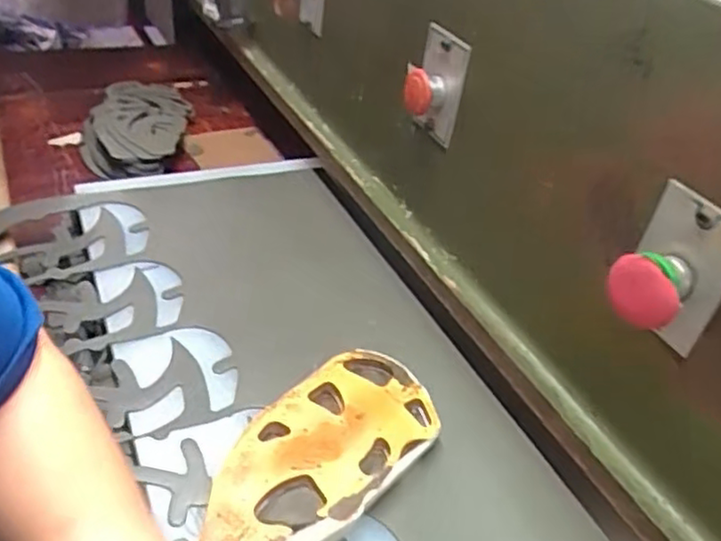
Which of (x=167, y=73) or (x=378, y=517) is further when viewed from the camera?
(x=167, y=73)

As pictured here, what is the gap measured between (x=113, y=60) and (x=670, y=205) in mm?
989

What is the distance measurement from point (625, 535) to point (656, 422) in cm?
8.0

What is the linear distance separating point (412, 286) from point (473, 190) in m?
0.11

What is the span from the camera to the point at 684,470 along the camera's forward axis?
1.365 ft

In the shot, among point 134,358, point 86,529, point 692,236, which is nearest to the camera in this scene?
point 86,529

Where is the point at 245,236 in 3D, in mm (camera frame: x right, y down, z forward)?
(-123, -37, 699)

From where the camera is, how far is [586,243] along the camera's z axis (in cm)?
46.1

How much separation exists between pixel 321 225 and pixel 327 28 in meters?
0.48

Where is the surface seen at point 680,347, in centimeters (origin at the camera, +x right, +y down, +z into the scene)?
(19.2, 4.6, 39.2)

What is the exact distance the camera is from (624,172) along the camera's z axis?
420 millimetres

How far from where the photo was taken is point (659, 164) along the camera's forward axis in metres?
0.39

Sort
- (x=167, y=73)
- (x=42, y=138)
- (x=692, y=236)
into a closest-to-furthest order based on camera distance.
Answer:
(x=692, y=236) → (x=42, y=138) → (x=167, y=73)

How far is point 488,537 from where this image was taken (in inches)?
18.04

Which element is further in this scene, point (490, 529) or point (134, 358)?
point (134, 358)

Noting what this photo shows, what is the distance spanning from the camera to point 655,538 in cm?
41.5

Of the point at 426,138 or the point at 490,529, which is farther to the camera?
the point at 426,138

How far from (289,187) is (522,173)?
334 mm

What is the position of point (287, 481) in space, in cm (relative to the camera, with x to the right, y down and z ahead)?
(-4.9, 14.2, 43.9)

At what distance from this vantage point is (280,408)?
484mm

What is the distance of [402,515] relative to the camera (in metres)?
0.45

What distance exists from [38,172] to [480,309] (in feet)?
1.87

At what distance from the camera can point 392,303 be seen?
621 mm
